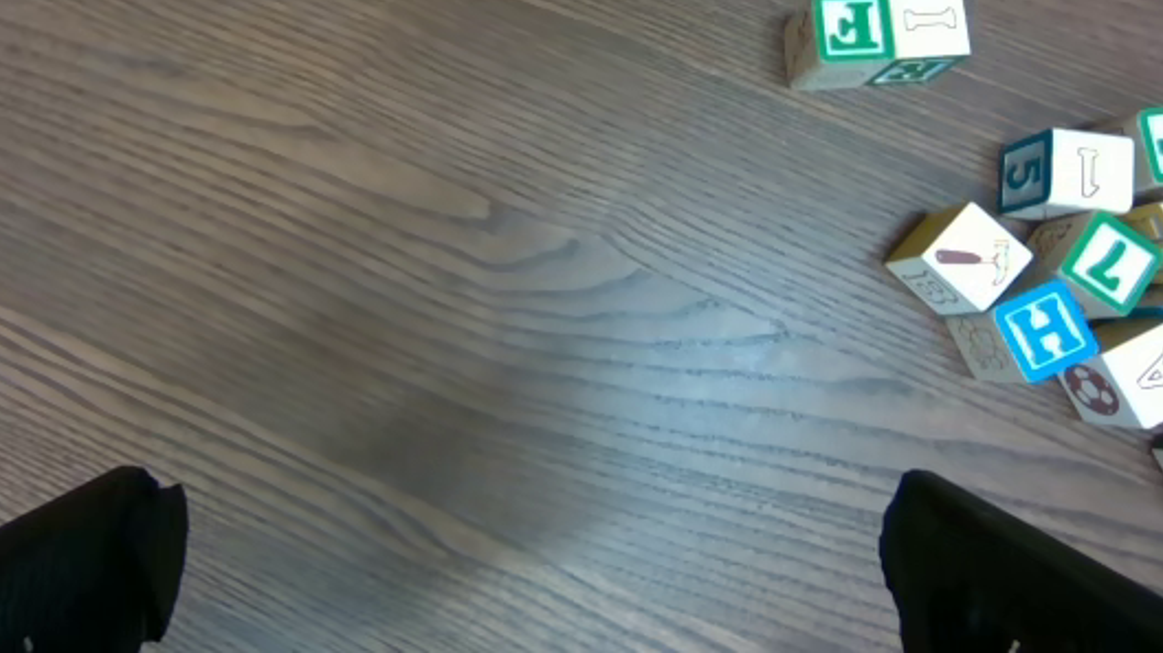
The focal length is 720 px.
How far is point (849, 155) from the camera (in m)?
0.303
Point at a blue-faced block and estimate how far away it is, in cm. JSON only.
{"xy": [1043, 324], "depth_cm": 26.1}
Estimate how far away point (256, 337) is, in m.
0.295
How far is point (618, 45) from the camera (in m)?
0.311
